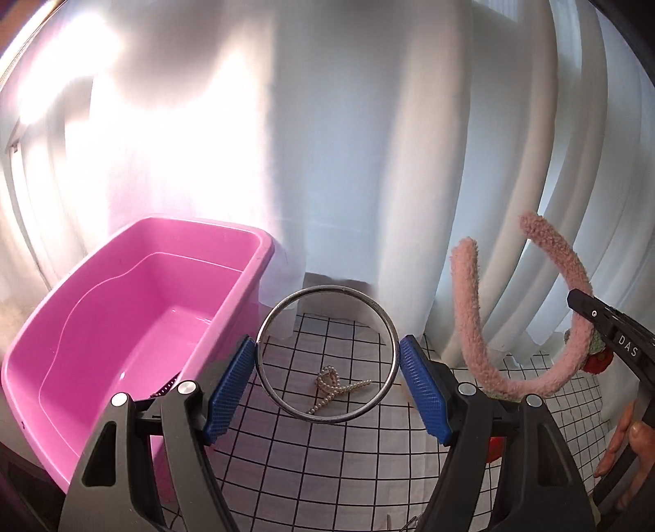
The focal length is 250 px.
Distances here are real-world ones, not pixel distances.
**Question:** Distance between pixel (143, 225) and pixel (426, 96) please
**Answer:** 413 millimeters

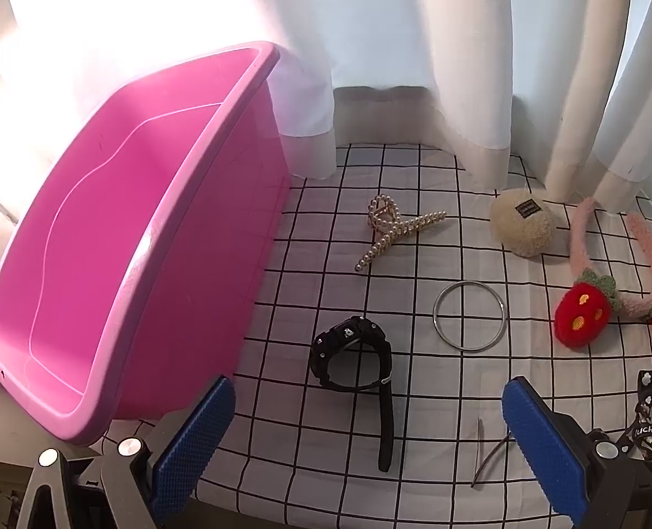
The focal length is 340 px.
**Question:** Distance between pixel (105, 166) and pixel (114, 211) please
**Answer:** 59 millimeters

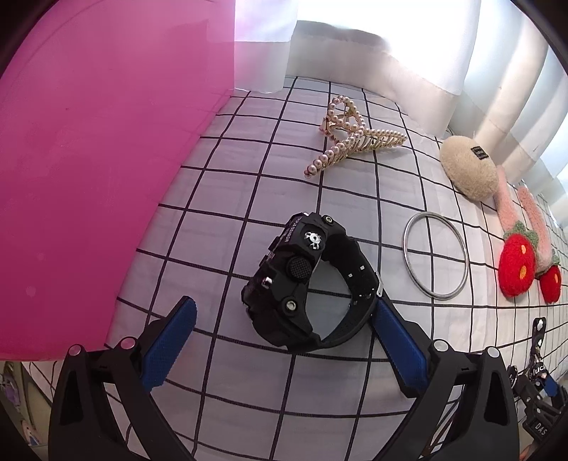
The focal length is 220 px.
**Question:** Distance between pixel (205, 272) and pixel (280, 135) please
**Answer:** 133 millimeters

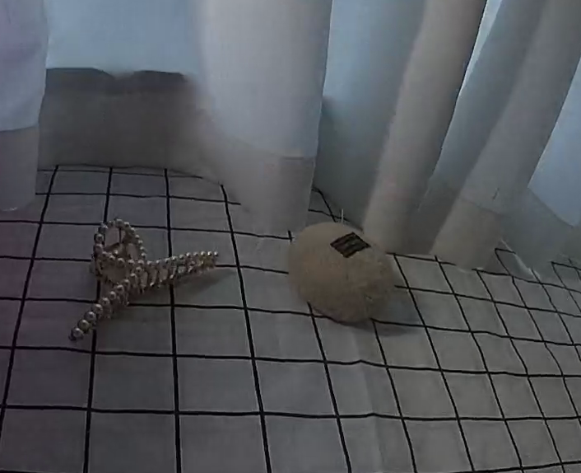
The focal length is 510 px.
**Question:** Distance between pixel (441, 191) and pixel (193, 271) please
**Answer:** 219 millimeters

